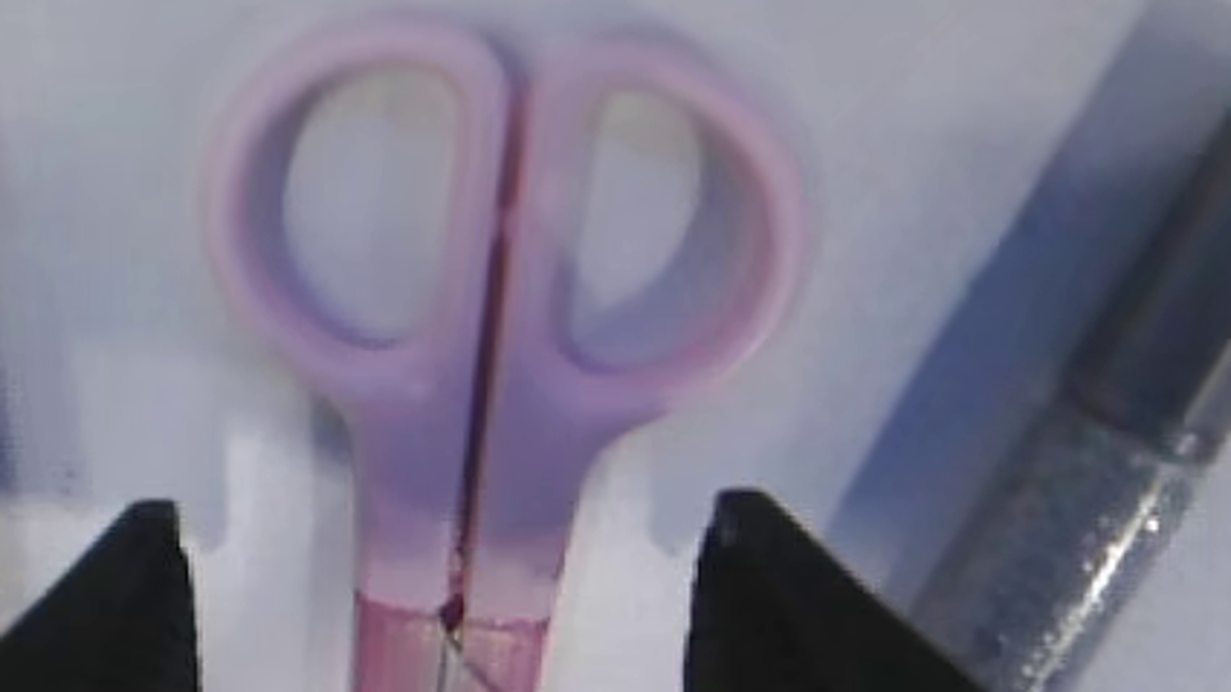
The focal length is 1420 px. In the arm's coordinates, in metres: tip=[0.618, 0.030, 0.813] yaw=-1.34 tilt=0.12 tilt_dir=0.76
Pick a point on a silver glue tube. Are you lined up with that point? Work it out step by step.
Silver glue tube: pixel (1160, 383)
Where the gripper would land: (438, 466)
Offset right in the picture ≈ 0.061 m
Offset up in the picture ≈ 0.012 m
Picture right, in the arm's axes = (cos(yaw), sin(yaw)) = (cos(-1.34), sin(-1.34)) = (0.229, -0.973)
Picture up, in the arm's axes = (-sin(yaw), cos(yaw)) = (0.973, 0.229)
Move = offset right * picture right + offset up * picture up = 0.061 * (0.229, -0.973) + 0.012 * (0.973, 0.229) = (0.026, -0.057) m
New position = tip + move = (0.618, 0.030) + (0.026, -0.057) = (0.644, -0.027) m
Length of the move = sqrt(0.026^2 + (-0.057)^2) = 0.063 m
Lined up (within 0.02 m)? 0.063 >= 0.02, so no
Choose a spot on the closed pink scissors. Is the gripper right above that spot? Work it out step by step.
Closed pink scissors: pixel (496, 357)
Where the gripper would land: (438, 466)
Offset right in the picture ≈ 0.005 m
Offset up in the picture ≈ 0.010 m
Picture right, in the arm's axes = (cos(yaw), sin(yaw)) = (cos(-1.34), sin(-1.34)) = (0.229, -0.973)
Picture up, in the arm's axes = (-sin(yaw), cos(yaw)) = (0.973, 0.229)
Move = offset right * picture right + offset up * picture up = 0.005 * (0.229, -0.973) + 0.010 * (0.973, 0.229) = (0.011, -0.003) m
New position = tip + move = (0.618, 0.030) + (0.011, -0.003) = (0.629, 0.027) m
Length of the move = sqrt(0.011^2 + (-0.003)^2) = 0.011 m
Lined up (within 0.02 m)? 0.011 < 0.02, so yes
